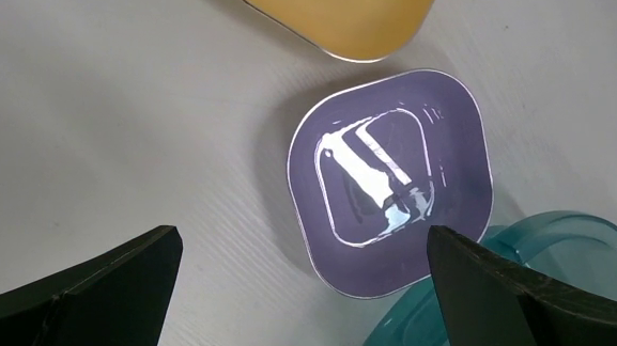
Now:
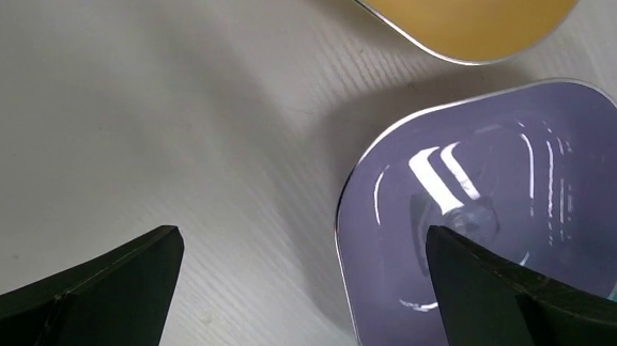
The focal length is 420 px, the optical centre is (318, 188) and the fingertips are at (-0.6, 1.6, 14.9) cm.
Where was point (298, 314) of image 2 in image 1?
[269, 260]
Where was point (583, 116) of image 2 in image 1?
[445, 94]
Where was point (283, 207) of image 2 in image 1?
[250, 176]
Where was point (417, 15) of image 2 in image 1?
[328, 35]
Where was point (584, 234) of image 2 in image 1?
[465, 179]
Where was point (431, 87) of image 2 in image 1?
[344, 83]
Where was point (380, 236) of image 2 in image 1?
[324, 193]
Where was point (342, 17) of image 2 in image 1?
[279, 41]
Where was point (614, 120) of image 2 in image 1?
[464, 94]
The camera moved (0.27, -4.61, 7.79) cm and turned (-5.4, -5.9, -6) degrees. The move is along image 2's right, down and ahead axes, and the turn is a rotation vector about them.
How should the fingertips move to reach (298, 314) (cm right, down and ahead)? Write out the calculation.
In image 1: (269, 260)
Lens distortion: small
Corrected for the turn = (269, 260) rotated by (5.4, 5.9, 6) degrees = (308, 216)
Parallax in y = 216 - 314 = -98 px
Pixels from centre = 216 - 188 = 28 px
Depth = (focal length * move down - pixels from centre * move ahead) / parallax = (420 * (-4.61) - 28 * 7.79) / (-98) = (-1936.2 - 218.12) / (-98) = -2154.32 / (-98) = 22.0 cm
Right of the camera = (x - centre x) * depth / focal length = (298 - 318) * 22.0 / 420 = -1.0 cm
Down from the camera = (y - centre y) * depth / focal length = (314 - 188) * 22.0 / 420 = 6.6 cm
From the fingertips = (right, down, depth) - fingertips = (-1.0, 6.6, 22.0) - (-0.6, 1.6, 14.9) = (-0.4, 5.0, 7.1) cm
Would closing now pinch that exact spot? no
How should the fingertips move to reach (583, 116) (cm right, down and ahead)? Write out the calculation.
In image 1: (445, 94)
Lens distortion: small
Corrected for the turn = (445, 94) rotated by (5.4, 5.9, 6) degrees = (510, 64)
Parallax in x = 510 - 583 = -73 px
Pixels from centre = 510 - 318 = 192 px
Depth = (focal length * move right - pixels from centre * move ahead) / parallax = (420 * 0.27 - 192 * 7.79) / (-73) = (113.4 - 1495.68) / (-73) = -1382.28 / (-73) = 18.9 cm
Right of the camera = (x - centre x) * depth / focal length = (583 - 318) * 18.9 / 420 = 11.9 cm
Down from the camera = (y - centre y) * depth / focal length = (116 - 188) * 18.9 / 420 = -3.2 cm
From the fingertips = (right, down, depth) - fingertips = (11.9, -3.2, 18.9) - (-0.6, 1.6, 14.9) = (12.5, -4.8, 4.0) cm
Would closing now pinch that exact spot? no
